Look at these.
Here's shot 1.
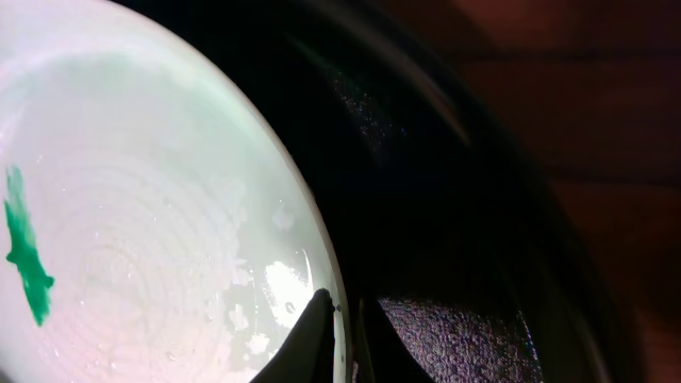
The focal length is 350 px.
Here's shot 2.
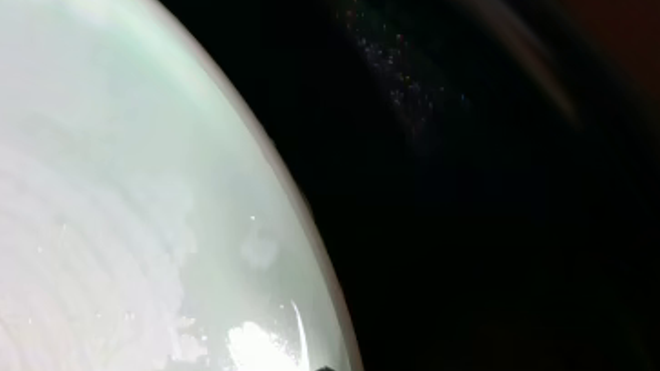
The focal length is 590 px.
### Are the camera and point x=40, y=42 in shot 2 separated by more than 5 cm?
Yes

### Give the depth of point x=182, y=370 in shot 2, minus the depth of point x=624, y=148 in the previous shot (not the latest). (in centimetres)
3.1 cm

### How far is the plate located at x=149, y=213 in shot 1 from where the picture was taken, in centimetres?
11.9 cm

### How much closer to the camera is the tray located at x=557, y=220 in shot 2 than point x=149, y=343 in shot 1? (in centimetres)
3.6 cm

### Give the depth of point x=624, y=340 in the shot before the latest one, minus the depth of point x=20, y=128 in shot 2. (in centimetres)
-2.8 cm

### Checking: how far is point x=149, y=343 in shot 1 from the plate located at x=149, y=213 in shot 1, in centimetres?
5.1 cm

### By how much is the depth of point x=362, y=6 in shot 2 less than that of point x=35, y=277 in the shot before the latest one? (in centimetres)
3.9 cm

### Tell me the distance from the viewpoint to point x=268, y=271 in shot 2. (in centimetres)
10.9 cm

